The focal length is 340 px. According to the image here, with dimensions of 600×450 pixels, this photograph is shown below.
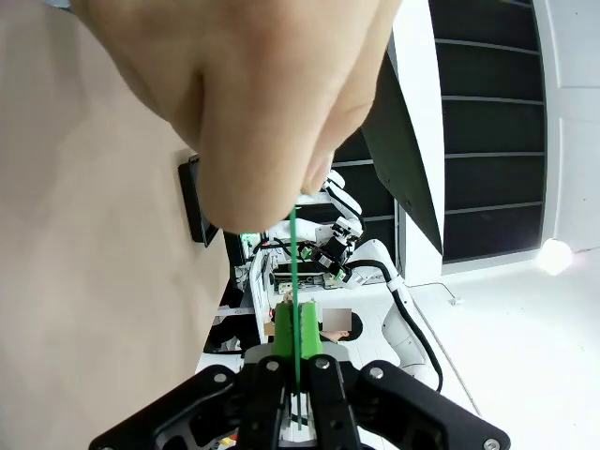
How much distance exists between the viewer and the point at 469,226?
5022mm

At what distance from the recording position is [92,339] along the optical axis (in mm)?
296

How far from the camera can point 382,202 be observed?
4.975 m

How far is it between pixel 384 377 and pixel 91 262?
32.8 centimetres

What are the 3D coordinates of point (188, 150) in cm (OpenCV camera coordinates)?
(-24.4, -17.5, 70.8)

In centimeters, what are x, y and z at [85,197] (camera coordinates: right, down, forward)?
(-23.3, -3.6, 31.9)

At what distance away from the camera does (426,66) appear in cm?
401.3

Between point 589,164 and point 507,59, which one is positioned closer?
point 589,164

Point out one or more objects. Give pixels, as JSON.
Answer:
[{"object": "PCB", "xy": [293, 273]}]

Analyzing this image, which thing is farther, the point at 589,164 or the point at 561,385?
the point at 589,164

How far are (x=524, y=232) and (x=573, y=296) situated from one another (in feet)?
5.287

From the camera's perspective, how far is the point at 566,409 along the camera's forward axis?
224.7 centimetres

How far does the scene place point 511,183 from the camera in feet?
15.654

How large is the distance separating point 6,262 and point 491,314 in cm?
483.9

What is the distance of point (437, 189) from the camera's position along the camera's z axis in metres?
4.637

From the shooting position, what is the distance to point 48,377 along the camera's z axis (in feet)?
0.704

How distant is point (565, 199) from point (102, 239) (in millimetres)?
6079
